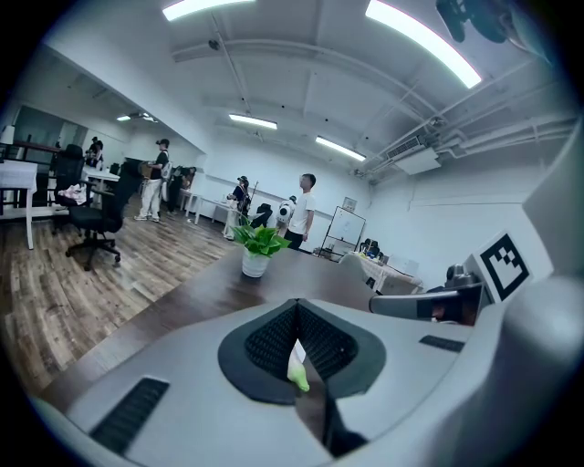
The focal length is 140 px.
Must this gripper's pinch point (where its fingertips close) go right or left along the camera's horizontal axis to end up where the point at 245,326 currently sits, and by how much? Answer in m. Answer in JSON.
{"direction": "left", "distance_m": 0.034}

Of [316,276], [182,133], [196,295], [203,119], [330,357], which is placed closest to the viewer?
[330,357]

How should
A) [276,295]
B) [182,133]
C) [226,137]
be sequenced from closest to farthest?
[276,295] < [182,133] < [226,137]

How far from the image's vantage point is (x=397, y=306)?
119mm

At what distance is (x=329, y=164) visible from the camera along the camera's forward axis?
4.10 m

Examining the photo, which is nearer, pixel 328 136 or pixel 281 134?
pixel 328 136

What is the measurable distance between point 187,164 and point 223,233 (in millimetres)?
2845

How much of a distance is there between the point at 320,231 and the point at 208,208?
364.6cm

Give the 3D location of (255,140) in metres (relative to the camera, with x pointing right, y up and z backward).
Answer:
(-1.231, 3.025, -3.929)

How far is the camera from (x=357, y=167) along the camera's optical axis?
12.613 ft

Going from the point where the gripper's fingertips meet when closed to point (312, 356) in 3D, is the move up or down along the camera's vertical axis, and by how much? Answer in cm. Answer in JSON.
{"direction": "down", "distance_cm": 3.6}

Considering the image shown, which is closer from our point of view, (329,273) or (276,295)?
(276,295)

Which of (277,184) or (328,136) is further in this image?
(277,184)

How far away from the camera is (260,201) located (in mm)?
4165

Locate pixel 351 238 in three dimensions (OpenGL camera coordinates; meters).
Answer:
(1.690, -0.174, -3.848)

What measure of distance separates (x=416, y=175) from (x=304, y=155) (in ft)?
10.54

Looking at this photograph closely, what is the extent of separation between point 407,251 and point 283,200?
11.413 feet

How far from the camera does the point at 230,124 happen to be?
3501mm

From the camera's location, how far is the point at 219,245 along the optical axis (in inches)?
99.45

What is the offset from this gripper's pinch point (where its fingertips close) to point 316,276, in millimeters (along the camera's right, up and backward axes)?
(104, -169, -560)

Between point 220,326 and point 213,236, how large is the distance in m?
3.35

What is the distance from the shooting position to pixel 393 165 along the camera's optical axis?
9.663 ft

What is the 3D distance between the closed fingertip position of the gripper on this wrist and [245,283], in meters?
0.36

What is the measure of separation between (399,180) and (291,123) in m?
3.26

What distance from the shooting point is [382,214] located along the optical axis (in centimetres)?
349.7

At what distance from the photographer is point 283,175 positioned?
4069 mm

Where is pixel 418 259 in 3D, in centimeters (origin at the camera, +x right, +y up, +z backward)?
(229.7, -49.9, -201.5)
